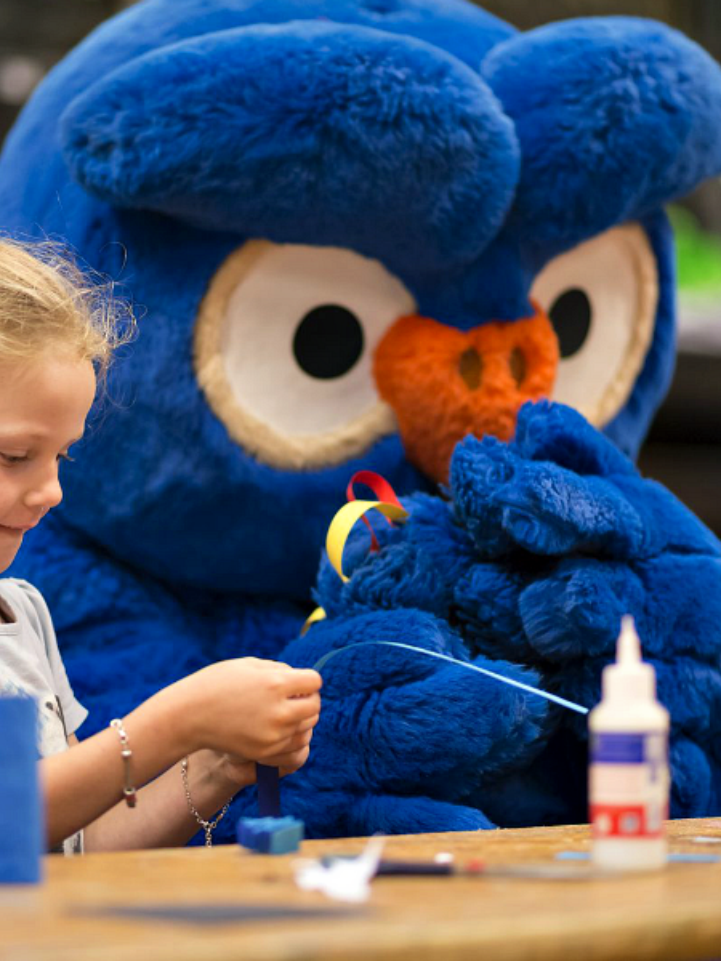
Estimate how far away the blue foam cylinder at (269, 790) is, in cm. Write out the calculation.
Endpoints: (267, 765), (269, 817)
True size ≈ 3.4 cm
Size in the image = √((269 - 267)² + (817 - 765)²) = 52 px
Focal length ≈ 3440 px
Distance = focal length × true size / size in the image = 3440 × 3.4 / 52 = 224.9 cm
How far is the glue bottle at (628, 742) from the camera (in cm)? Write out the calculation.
Endpoints: (628, 614), (628, 869)
True size ≈ 15.0 cm
Size in the image = 869 - 614 = 255 px
Distance = focal length × true size / size in the image = 3440 × 15.0 / 255 = 202.4 cm
